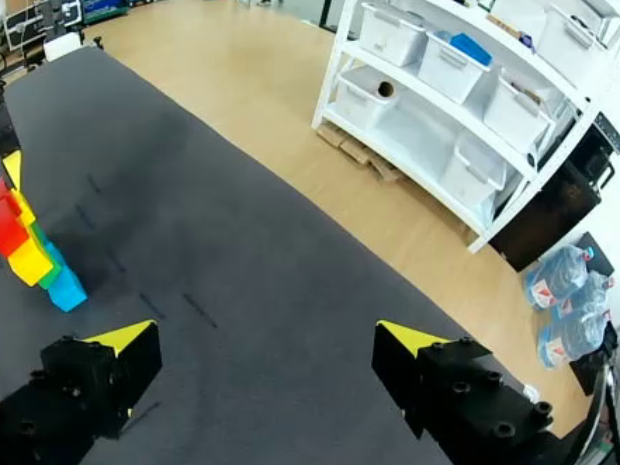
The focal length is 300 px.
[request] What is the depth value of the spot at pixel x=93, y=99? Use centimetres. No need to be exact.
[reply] 39 centimetres or so.
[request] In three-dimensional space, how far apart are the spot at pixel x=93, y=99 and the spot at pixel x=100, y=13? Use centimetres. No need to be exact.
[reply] Around 308 centimetres.
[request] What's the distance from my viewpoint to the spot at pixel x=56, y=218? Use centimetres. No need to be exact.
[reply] Roughly 26 centimetres.
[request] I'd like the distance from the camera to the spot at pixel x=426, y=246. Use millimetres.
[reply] 1294 millimetres from the camera.
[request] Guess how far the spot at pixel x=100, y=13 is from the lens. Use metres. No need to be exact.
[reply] Looks like 1.87 metres.
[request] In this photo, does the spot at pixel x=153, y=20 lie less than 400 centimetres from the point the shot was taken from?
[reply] Yes.
